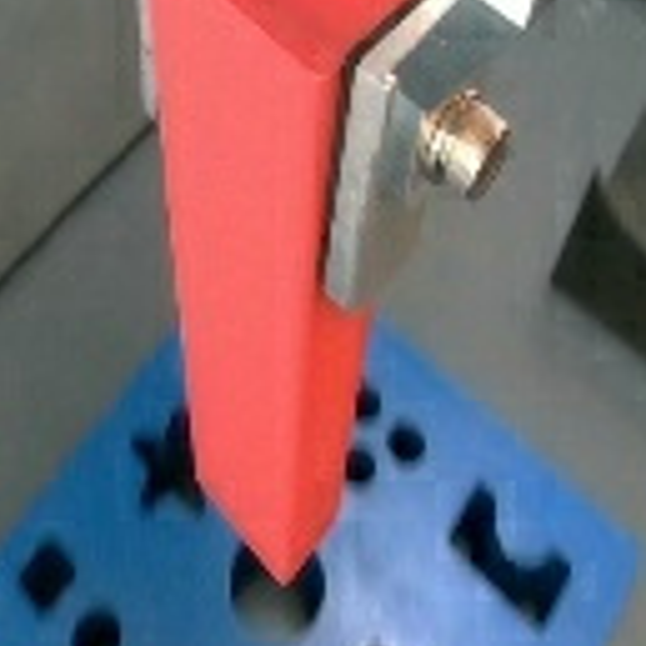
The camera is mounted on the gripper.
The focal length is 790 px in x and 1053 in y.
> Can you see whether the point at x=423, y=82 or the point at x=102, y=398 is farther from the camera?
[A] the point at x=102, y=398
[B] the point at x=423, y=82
A
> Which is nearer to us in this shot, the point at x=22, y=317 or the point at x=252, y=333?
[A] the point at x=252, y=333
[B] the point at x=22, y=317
A
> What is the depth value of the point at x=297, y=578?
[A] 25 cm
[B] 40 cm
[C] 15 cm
B
